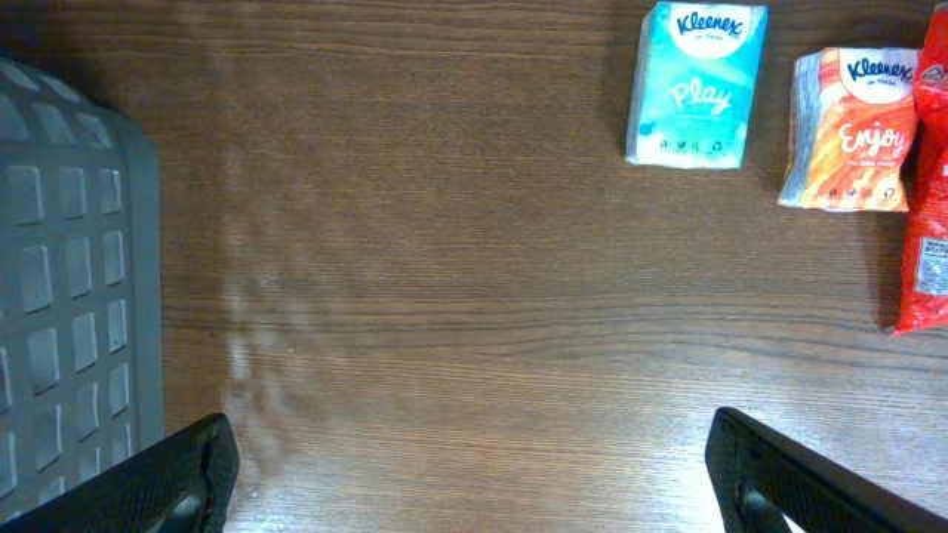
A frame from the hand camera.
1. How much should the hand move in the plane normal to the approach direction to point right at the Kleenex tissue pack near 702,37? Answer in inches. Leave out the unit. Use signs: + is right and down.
+4.3, -2.8
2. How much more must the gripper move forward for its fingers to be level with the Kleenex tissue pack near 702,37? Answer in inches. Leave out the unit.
7.1
